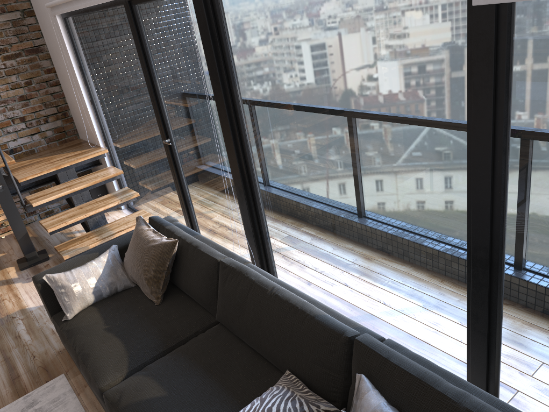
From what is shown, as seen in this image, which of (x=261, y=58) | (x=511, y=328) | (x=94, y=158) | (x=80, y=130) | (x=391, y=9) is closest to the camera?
(x=391, y=9)

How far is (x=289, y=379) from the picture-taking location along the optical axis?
79.4 inches

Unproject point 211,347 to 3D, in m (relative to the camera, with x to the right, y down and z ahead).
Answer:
(-0.32, 0.71, 2.40)

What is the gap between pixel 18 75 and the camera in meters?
5.02

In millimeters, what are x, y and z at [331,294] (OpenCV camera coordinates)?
(334, 518, 2787)

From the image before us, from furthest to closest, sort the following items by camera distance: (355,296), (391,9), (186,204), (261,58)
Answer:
(186,204)
(355,296)
(261,58)
(391,9)

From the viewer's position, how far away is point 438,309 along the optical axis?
2.14 m

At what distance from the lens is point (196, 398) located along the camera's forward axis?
2089 millimetres

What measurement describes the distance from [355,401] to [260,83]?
1631mm

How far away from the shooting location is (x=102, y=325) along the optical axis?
2712mm

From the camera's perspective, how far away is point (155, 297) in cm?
284

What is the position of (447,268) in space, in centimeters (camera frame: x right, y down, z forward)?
(73, 26, 200)

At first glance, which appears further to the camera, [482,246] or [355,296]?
[355,296]

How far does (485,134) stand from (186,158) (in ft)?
8.11

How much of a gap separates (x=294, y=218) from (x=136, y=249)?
100 cm

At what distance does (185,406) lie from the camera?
6.76 ft

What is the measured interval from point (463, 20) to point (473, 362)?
139cm

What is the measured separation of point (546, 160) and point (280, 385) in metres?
1.28

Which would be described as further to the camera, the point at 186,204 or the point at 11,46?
the point at 11,46

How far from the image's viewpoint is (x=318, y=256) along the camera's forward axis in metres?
2.74

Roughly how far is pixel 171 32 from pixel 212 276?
5.23 ft

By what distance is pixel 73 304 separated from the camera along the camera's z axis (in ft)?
9.34

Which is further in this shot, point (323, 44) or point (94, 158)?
point (94, 158)
